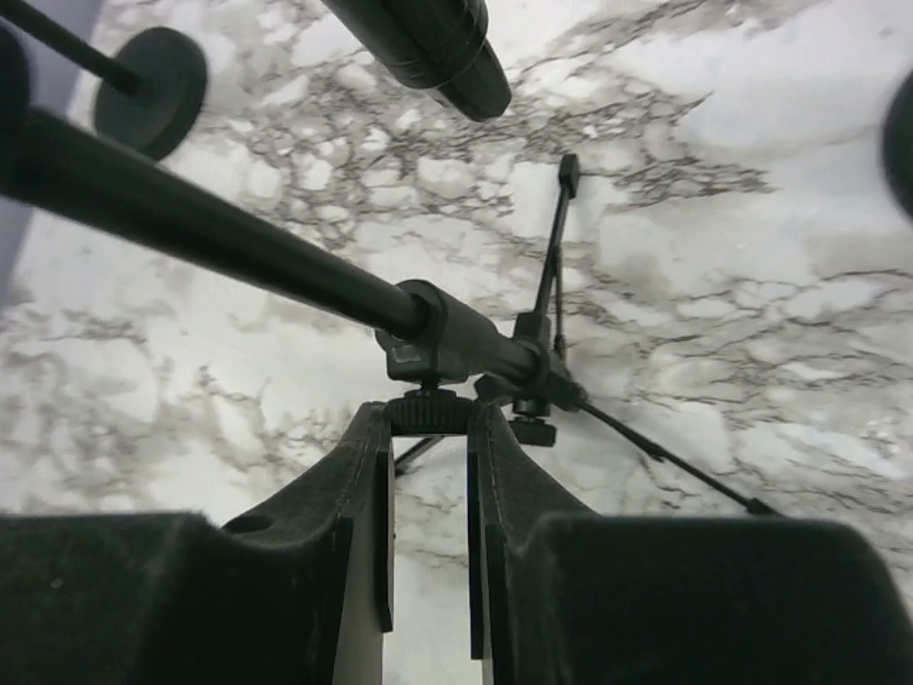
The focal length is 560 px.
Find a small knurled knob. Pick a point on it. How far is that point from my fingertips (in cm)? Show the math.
Where the fingertips would meet: pixel (437, 420), depth ≈ 14.9 cm
Small knurled knob: pixel (431, 411), depth ≈ 13.0 cm
Forward = object depth - fingertip depth = 13.0 - 14.9 = -1.9 cm
Right of the fingertips ≈ -0.1 cm
Down from the fingertips ≈ -0.4 cm
Straight-line distance = sqrt(forward^2 + right^2 + down^2) = sqrt((-1.9)^2 + (-0.1)^2 + (-0.4)^2) = 1.9 cm
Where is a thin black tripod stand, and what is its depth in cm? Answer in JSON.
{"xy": [457, 340], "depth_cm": 13.3}
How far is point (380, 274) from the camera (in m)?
0.323
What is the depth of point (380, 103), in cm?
34.5
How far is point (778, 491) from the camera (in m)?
0.229
